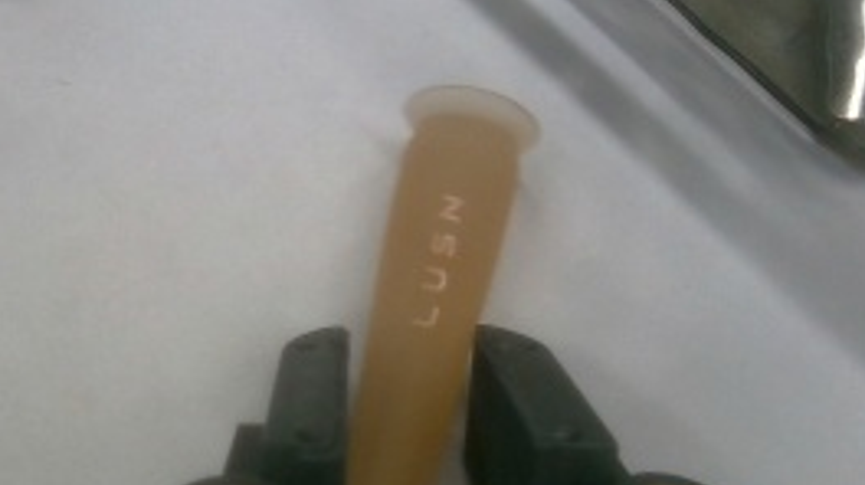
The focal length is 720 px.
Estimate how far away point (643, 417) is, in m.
0.11
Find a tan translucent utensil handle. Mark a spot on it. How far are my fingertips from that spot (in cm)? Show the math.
Where the fingertips would meet: at (402, 380), depth ≈ 11.2 cm
Tan translucent utensil handle: at (476, 132), depth ≈ 9.0 cm
Ahead = object depth − fingertip depth = 9.0 − 11.2 = -2.2 cm
Right of the fingertips ≈ 0.8 cm
Down from the fingertips ≈ -3.2 cm
Distance = √(ahead² + right² + down²) = √((-2.2)² + 0.8² + (-3.2)²) = 4.0 cm
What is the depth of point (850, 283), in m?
0.12
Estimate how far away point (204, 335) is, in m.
0.12
